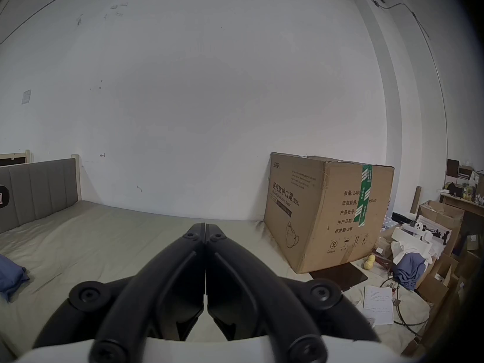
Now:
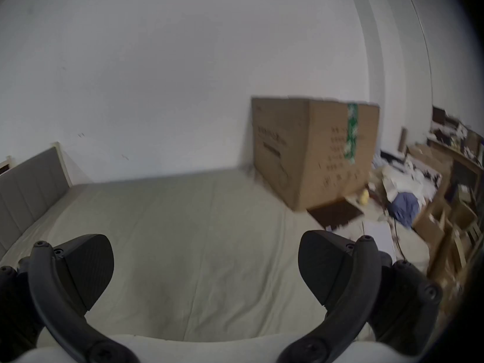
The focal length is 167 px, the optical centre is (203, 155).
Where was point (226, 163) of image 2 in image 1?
[237, 215]
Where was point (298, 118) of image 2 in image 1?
[313, 179]
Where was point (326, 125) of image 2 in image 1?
[340, 188]
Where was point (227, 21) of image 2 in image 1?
[258, 76]
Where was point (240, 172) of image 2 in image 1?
[249, 225]
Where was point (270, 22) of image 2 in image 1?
[297, 80]
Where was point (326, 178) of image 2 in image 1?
[333, 240]
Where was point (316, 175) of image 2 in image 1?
[323, 237]
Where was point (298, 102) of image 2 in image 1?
[315, 164]
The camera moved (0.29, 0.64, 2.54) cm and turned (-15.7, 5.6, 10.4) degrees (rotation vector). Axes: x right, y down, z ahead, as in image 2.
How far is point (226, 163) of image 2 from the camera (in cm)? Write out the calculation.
Match in image 1: (237, 215)
Lens distortion: small
Without the rotation = (237, 215) rotated by (15.7, -5.6, -10.4) degrees = (224, 161)
Shift in x = 224 - 226 = -2 px, too small to triangulate
Estimated depth ≈ 120.8 cm
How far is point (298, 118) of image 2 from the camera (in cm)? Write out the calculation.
Match in image 1: (313, 179)
Lens distortion: too large to triangulate
Estimated depth ≈ 57.8 cm
